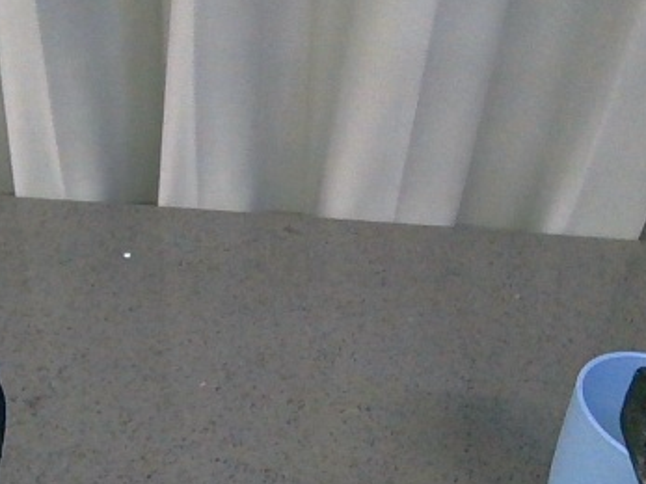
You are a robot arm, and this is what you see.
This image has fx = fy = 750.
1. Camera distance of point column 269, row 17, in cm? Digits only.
58.2
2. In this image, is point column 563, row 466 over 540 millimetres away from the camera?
Nope
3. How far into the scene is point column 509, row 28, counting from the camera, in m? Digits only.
0.590
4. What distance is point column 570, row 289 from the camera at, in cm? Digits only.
61.0
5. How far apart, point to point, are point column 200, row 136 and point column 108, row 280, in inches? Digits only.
5.6
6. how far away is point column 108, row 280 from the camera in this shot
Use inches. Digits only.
22.1
